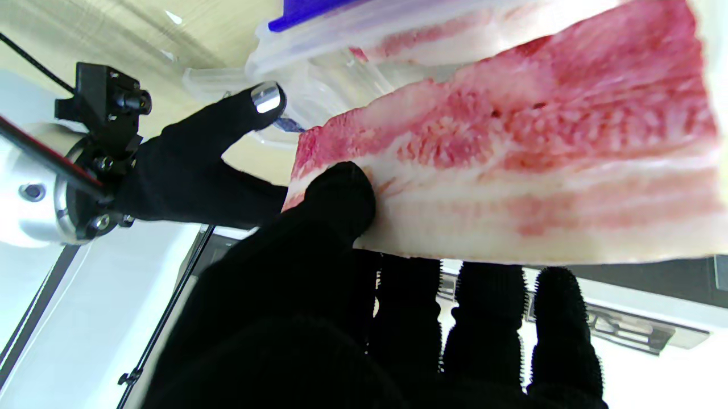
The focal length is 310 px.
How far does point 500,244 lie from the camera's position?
90 mm

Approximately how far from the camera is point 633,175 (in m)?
0.076

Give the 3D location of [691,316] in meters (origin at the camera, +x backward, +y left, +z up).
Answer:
(-0.354, -0.371, -0.130)

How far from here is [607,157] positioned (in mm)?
79

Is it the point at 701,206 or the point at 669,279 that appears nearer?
the point at 701,206

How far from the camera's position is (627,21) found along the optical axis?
7.7 cm

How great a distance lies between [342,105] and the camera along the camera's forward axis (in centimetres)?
28.5

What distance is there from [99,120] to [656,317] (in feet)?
1.876

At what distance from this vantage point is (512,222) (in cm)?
9.0

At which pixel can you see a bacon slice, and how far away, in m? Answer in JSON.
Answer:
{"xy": [512, 153], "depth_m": 0.091}

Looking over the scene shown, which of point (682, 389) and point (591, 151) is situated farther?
point (682, 389)

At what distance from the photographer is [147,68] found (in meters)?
0.343

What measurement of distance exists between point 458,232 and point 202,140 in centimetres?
15.5

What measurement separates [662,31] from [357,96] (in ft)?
0.706

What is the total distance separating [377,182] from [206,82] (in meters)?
0.300

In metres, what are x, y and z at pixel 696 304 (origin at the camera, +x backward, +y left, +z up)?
(-0.357, -0.380, -0.117)

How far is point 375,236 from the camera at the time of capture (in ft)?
0.375

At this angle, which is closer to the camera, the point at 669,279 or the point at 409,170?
the point at 409,170
